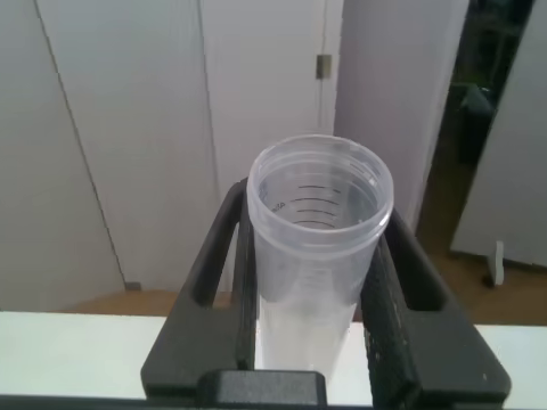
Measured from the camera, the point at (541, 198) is 125.1 cm away.
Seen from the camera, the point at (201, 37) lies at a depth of 90.7 cm.
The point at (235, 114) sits 94.4 cm from the camera.
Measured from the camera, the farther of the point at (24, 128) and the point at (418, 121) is the point at (24, 128).
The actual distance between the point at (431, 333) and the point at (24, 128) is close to 121.1 cm.
